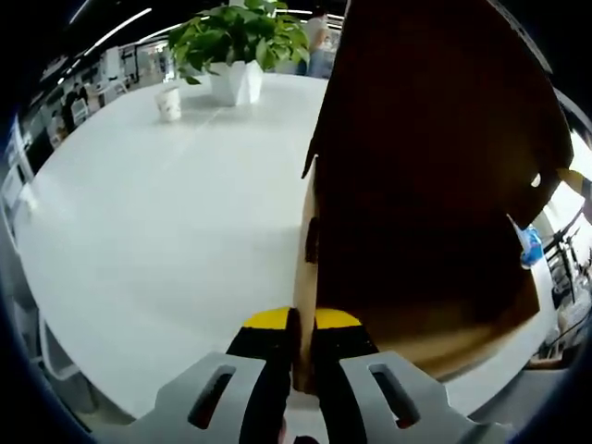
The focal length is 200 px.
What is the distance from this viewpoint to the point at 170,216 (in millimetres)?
198

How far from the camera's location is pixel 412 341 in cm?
13.8

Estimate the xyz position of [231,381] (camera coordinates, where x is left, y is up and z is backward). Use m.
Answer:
(0.024, -0.054, -0.045)

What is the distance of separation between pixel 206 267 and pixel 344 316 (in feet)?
0.458

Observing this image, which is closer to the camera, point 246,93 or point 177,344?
point 177,344

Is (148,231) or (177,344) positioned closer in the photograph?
(177,344)

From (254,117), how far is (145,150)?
25.0cm

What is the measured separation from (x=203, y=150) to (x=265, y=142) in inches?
4.29

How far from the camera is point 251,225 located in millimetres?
208

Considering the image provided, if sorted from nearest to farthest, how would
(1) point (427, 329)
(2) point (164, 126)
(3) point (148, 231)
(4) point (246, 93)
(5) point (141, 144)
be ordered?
(1) point (427, 329) → (3) point (148, 231) → (5) point (141, 144) → (2) point (164, 126) → (4) point (246, 93)

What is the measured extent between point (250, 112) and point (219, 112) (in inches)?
3.13

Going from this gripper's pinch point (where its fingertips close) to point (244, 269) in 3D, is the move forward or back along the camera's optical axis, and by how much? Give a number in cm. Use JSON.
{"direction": "forward", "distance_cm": 5.1}

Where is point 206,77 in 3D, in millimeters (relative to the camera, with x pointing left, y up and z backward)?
(493, 737, -713)

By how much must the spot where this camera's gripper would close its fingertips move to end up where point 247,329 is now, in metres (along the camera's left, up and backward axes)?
(0.024, -0.001, 0.044)

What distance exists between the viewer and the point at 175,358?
109 millimetres

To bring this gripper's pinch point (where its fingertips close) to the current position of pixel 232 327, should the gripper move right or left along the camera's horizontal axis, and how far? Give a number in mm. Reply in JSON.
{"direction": "left", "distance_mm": 57}

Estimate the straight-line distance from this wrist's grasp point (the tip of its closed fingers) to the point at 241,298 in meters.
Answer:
0.064

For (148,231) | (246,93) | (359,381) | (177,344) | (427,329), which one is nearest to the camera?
(359,381)

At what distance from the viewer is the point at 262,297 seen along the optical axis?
0.161 m

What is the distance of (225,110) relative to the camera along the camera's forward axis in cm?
40.3

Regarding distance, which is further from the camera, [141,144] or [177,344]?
[141,144]

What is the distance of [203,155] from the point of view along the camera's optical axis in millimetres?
277

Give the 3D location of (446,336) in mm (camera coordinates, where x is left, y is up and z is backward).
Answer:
(-155, -125, -141)

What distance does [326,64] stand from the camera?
225.4 centimetres

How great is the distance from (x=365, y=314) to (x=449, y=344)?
0.115 m

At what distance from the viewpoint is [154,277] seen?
0.150 meters

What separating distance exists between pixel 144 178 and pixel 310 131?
317 mm
